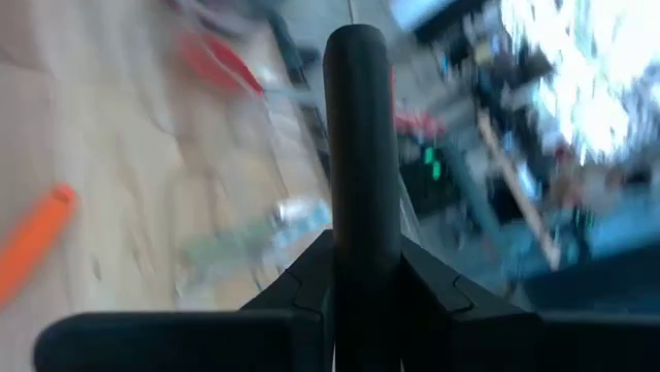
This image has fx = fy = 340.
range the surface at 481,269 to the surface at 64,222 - 3147 mm
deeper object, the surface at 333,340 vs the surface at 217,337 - the surface at 333,340
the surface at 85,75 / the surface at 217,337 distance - 326 mm
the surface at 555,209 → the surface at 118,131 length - 3330 mm
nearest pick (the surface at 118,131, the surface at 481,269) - the surface at 118,131
